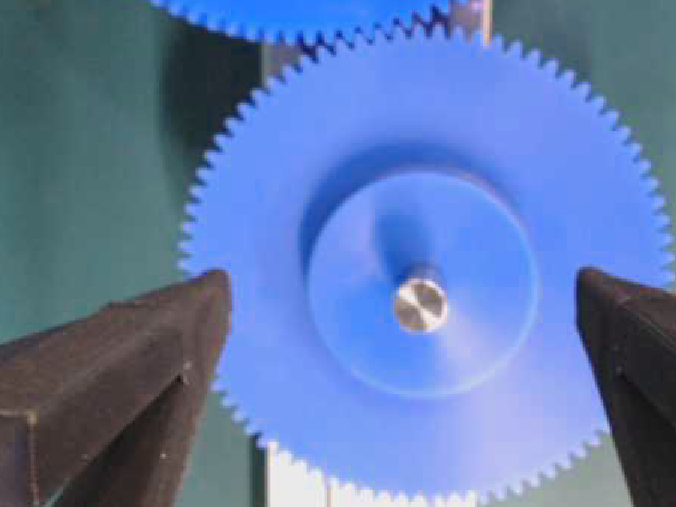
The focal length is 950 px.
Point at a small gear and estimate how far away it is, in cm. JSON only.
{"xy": [424, 281], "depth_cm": 21.2}
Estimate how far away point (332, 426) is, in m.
0.245
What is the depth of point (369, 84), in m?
0.231
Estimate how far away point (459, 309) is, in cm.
22.8
